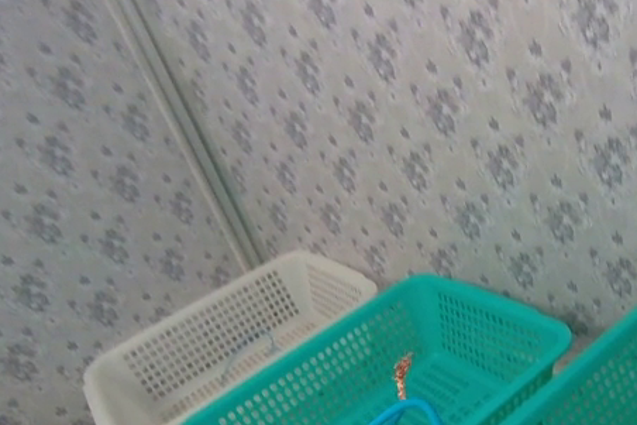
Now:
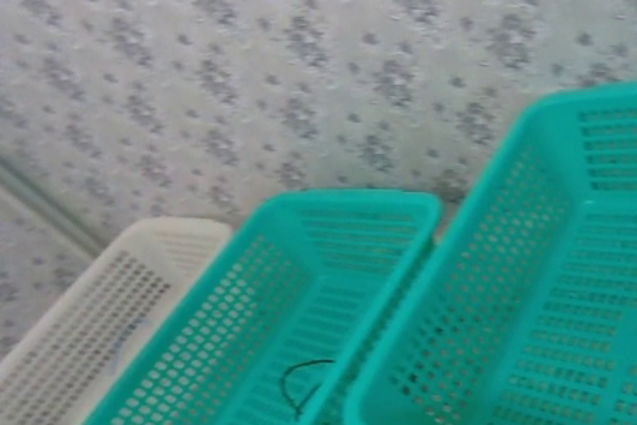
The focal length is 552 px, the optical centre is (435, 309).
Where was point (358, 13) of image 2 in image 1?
[555, 160]
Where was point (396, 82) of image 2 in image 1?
[564, 221]
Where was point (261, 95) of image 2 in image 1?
[446, 192]
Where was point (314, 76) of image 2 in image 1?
[497, 193]
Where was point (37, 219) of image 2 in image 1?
[221, 222]
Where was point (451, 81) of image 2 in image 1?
[612, 236]
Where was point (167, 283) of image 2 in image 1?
[297, 308]
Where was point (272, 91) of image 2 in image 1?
[457, 192]
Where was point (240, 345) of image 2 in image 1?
[347, 387]
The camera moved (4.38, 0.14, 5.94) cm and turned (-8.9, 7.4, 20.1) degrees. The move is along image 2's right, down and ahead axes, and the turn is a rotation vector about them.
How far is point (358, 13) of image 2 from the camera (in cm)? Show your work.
Match in image 1: (555, 160)
Lens distortion: small
Without the rotation = (555, 160) rotated by (8.9, -7.4, -20.1) degrees = (412, 46)
Parallax in x = 412 - 358 = 54 px
Pixels from centre = 412 - 435 = -23 px
Depth = (focal length · move right - pixels from centre · move ahead) / parallax = (552 · 4.38 - (-23) · 5.94) / 54 = (2417.76 - (-136.62)) / 54 = 2554.38 / 54 = 47.3 cm
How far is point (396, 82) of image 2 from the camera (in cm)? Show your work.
Match in image 1: (564, 221)
Lens distortion: small
Without the rotation = (564, 221) rotated by (8.9, -7.4, -20.1) degrees = (442, 106)
Parallax in x = 442 - 396 = 46 px
Pixels from centre = 442 - 435 = 7 px
Depth = (focal length · move right - pixels from centre · move ahead) / parallax = (552 · 4.38 - 7 · 5.94) / 46 = (2417.76 - 41.58) / 46 = 2376.18 / 46 = 51.7 cm
